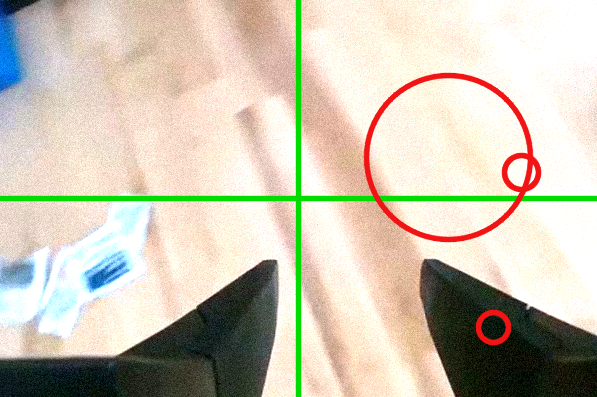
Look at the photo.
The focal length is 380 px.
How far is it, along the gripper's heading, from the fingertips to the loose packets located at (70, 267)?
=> 0.16 m
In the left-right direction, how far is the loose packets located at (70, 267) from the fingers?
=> Left 0.21 m
